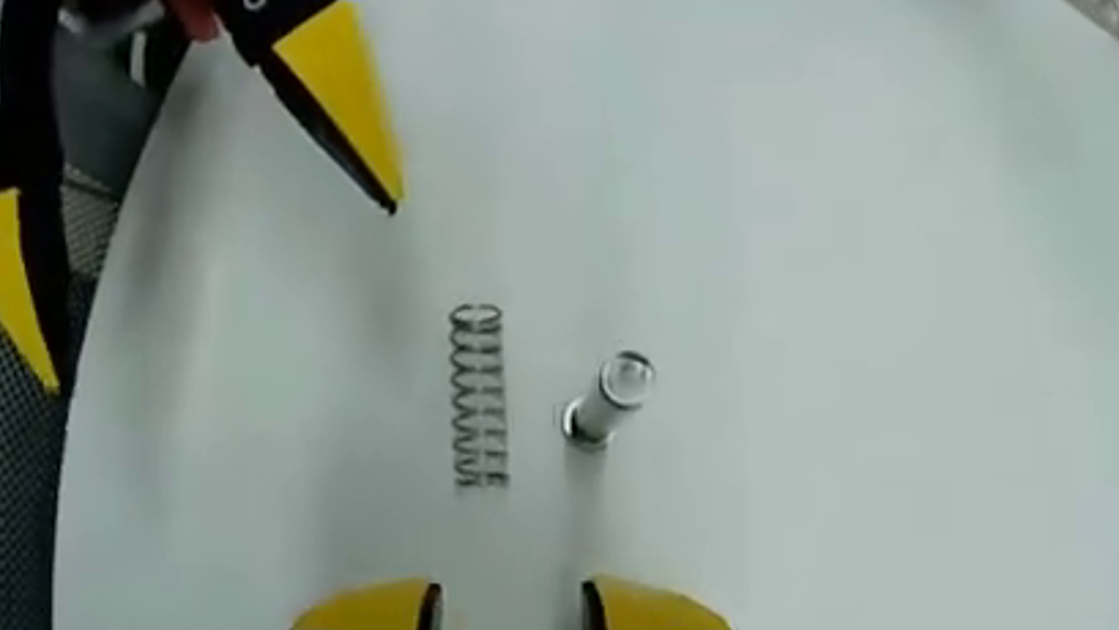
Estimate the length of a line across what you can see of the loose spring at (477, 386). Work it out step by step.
Real size ~ 5.5 cm
Endpoints: (475, 304), (481, 485)
Size in the image = sqrt((481 - 475)**2 + (485 - 304)**2) = 181 px
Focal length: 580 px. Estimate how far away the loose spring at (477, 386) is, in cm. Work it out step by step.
Distance from the camera = focal length * real size / size in the image = 580 * 5.5 / 181 = 17.6 cm
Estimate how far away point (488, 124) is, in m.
0.204
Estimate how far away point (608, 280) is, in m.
0.183
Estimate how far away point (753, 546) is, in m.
0.154
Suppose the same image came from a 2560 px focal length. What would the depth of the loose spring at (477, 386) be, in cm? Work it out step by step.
Distance from the camera = focal length * real size / size in the image = 2560 * 5.5 / 181 = 77.8 cm
